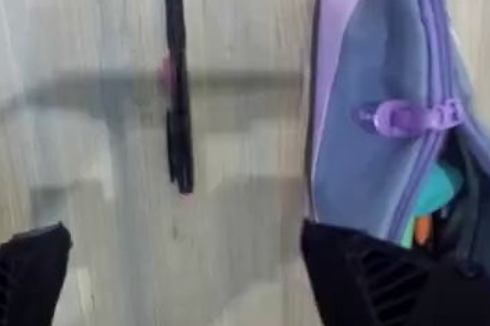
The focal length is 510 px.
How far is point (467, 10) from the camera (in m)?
0.33
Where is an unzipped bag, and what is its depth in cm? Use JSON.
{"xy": [385, 126], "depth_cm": 26.6}
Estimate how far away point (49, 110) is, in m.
0.33
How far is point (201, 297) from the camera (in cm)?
37.0
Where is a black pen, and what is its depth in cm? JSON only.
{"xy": [176, 92], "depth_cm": 32.6}
